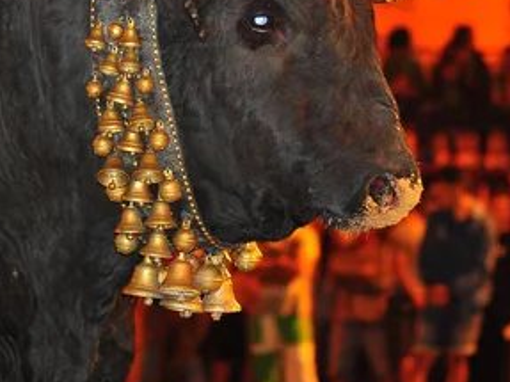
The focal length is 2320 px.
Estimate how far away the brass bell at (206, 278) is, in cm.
559.0
